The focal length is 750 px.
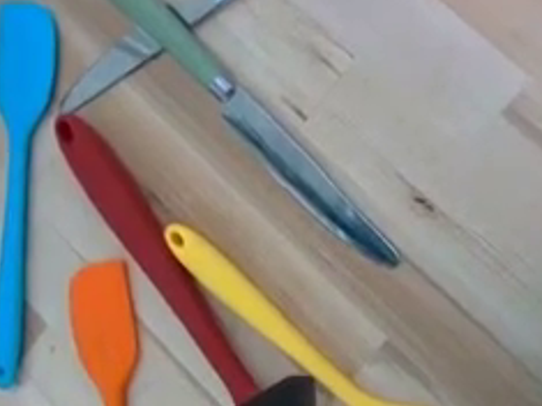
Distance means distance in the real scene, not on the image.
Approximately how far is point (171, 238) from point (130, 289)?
0.042 metres

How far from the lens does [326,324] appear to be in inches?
13.99

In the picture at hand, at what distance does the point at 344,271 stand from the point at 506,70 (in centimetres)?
11.8

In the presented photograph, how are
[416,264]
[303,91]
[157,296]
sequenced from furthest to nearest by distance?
[157,296], [303,91], [416,264]

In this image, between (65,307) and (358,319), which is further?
(65,307)

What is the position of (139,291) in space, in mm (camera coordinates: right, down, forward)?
(-66, 47, 405)

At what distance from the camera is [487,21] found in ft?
1.067

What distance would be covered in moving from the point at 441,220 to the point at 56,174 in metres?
0.215

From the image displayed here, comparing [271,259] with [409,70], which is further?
[271,259]

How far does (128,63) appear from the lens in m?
0.411

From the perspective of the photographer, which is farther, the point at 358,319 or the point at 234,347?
the point at 234,347

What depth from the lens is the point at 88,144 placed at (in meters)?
0.408

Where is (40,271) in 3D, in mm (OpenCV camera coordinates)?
(-122, 38, 435)

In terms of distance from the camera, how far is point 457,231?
32.7 centimetres

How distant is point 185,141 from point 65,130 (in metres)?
0.068

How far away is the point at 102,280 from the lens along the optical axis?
1.353ft

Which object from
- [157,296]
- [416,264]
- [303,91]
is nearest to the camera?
[416,264]

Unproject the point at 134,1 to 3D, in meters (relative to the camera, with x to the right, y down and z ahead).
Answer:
(-0.064, -0.098, 0.397)

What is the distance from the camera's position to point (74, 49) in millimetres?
428

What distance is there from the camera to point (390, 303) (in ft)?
1.117

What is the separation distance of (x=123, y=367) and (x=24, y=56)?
0.174 m

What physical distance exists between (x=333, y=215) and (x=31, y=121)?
7.09 inches

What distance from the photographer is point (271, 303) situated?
36.4 cm
